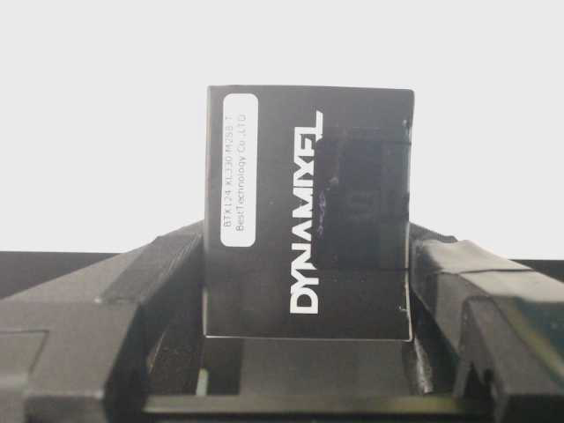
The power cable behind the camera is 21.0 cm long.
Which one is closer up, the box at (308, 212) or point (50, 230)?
the box at (308, 212)
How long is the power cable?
21.0 cm
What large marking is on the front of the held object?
It has large white lettering running sideways up its dark face.
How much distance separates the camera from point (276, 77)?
21.2cm
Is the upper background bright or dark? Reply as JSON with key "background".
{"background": "bright"}
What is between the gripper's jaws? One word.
Box
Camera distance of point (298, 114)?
14.0cm
